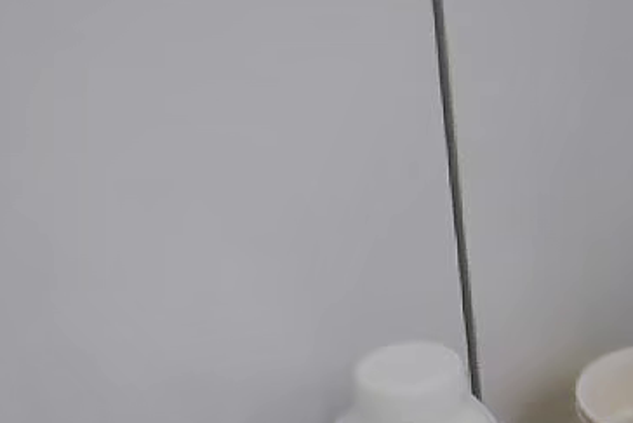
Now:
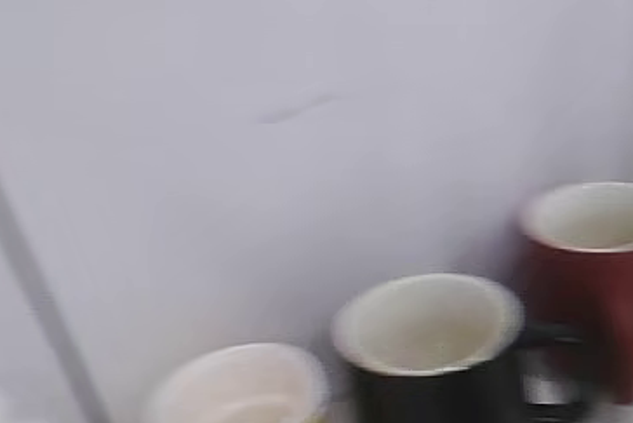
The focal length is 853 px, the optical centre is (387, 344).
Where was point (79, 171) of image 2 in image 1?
[529, 139]
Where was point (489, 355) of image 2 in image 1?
out of view
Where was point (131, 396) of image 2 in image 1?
[514, 388]
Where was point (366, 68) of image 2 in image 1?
out of view
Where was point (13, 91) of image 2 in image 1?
[494, 47]
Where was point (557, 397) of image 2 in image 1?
out of view
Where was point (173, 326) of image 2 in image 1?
[569, 320]
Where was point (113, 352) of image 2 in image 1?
[511, 338]
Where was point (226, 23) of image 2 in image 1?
out of view
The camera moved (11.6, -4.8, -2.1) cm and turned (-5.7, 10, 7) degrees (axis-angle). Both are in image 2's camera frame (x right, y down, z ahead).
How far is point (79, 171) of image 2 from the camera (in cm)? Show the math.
In image 1: (529, 139)
Lens distortion: small
Without the rotation = (529, 139) rotated by (5.7, -10, -7) degrees = (349, 42)
Shift in x = 349 − 79 = 270 px
Pixels from centre = 349 − 387 = -38 px
Depth = (focal length × move right − pixels from centre × move ahead) / shift = (853 × 11.6 − (-38) × (-2.1)) / 270 = (9894.8 − 79.8) / 270 = 9815 / 270 = 36.4 cm
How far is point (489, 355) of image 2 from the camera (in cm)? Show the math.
In image 1: out of view, so can't triangulate
Depth ≈ 36.0 cm
